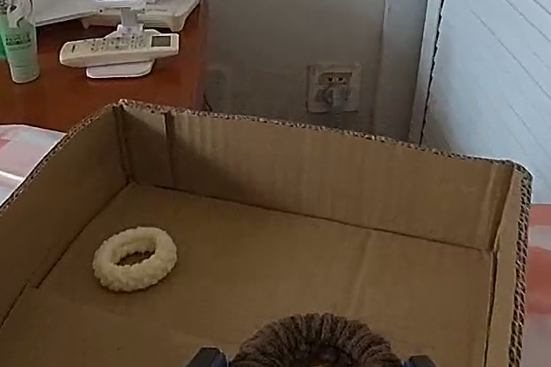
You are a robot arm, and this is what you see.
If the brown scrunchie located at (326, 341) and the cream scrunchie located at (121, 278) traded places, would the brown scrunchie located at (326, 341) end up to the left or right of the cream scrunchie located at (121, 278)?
left
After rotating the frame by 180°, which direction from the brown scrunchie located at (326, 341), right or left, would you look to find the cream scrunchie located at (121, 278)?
right
